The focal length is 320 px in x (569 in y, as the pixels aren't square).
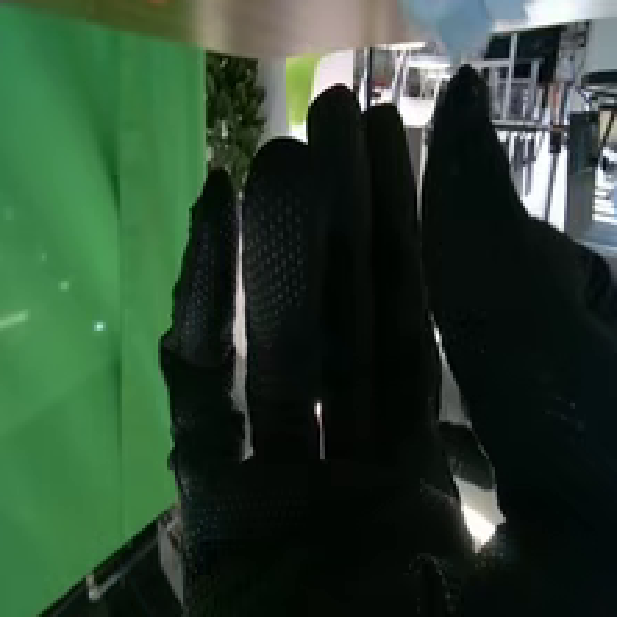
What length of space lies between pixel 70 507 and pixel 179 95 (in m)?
0.915

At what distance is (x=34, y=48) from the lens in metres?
0.868

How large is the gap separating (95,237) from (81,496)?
1.761 feet

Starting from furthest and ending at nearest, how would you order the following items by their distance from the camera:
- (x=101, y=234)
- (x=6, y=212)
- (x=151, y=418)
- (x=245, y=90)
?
1. (x=245, y=90)
2. (x=151, y=418)
3. (x=101, y=234)
4. (x=6, y=212)

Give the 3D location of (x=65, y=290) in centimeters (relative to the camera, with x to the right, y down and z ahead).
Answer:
(-78.1, -3.3, 100.4)

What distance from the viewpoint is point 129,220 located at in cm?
110.1

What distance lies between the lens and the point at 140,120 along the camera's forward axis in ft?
3.521

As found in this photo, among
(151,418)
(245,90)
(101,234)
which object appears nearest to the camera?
(101,234)

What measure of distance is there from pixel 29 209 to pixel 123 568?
1916mm

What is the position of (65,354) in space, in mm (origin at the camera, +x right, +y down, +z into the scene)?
(-802, 85, 1032)

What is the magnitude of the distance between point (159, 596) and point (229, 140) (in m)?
2.069

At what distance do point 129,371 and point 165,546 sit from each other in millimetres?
1815

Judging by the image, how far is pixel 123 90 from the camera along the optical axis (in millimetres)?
1025

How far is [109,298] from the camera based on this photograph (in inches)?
43.23

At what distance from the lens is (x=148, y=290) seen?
1183mm

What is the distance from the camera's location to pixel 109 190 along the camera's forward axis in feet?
3.425

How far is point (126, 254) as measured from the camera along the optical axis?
1110mm

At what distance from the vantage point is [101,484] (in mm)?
1176

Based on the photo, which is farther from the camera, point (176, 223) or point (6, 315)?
point (176, 223)

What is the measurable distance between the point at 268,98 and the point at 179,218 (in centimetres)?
162.7

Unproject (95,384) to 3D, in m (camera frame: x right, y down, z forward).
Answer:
(-0.753, 0.152, 1.110)
